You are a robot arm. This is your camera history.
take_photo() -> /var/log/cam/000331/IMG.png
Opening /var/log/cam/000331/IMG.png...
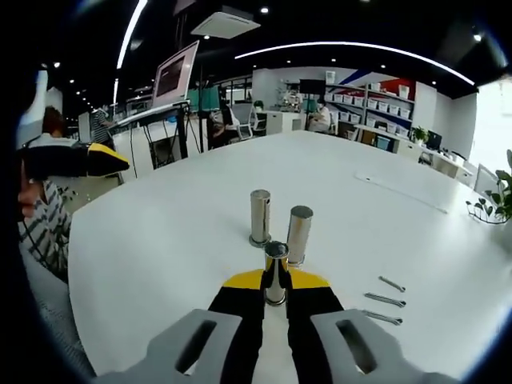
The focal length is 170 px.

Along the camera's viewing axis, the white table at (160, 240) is 181 millimeters out.
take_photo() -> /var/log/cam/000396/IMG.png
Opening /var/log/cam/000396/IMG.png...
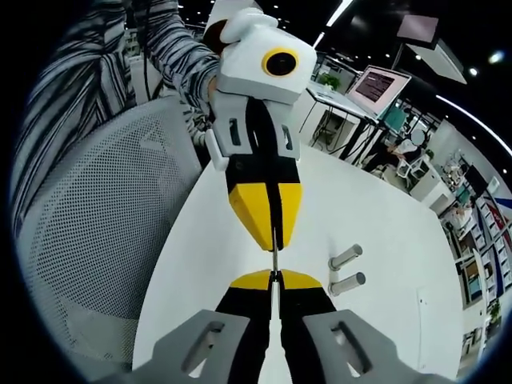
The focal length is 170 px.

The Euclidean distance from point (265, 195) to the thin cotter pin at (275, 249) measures 39 millimeters.
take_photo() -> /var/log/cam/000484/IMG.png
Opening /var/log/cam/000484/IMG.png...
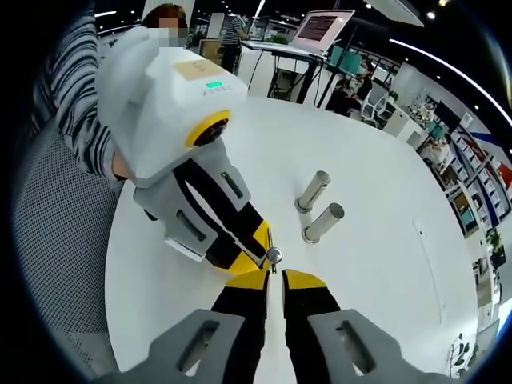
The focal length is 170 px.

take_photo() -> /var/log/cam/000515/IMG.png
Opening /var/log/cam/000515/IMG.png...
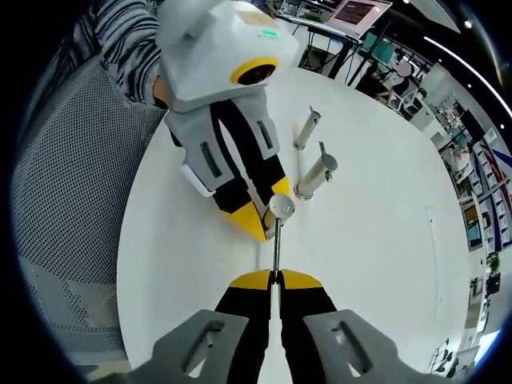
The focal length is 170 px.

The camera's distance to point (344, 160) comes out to 253 millimeters.
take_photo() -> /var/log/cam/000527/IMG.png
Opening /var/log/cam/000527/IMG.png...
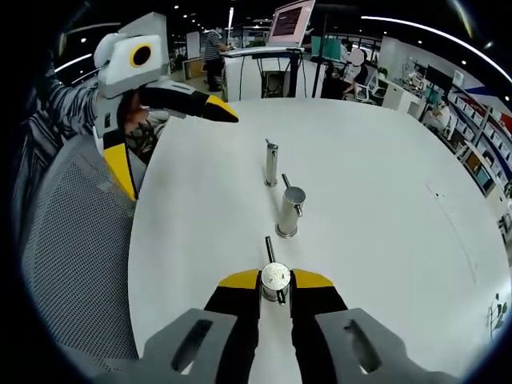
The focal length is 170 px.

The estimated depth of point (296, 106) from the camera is 438 millimeters.
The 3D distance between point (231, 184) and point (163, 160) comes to 159 millimeters.
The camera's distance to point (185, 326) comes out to 45 millimeters.
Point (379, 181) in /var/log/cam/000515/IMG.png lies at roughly 256 millimeters from the camera.
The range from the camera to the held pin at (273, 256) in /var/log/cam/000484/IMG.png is 122 millimeters.
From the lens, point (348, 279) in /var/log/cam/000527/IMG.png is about 155 millimeters away.
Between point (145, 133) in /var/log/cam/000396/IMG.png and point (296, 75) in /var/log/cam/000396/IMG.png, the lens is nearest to point (296, 75) in /var/log/cam/000396/IMG.png.
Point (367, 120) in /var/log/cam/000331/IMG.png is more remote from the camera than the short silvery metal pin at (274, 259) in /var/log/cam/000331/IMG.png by 3779 millimeters.
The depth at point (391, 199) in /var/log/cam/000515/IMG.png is 248 millimeters.
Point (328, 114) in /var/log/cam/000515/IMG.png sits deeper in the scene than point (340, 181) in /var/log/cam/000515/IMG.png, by 75 millimeters.
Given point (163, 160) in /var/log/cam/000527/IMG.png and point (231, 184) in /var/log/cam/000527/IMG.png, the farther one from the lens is point (163, 160) in /var/log/cam/000527/IMG.png.
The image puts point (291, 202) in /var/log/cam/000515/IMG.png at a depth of 123 millimeters.
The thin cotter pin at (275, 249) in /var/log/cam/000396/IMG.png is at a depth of 116 millimeters.
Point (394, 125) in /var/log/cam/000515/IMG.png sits 415 millimeters from the camera.
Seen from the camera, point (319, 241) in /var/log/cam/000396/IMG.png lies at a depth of 287 millimeters.
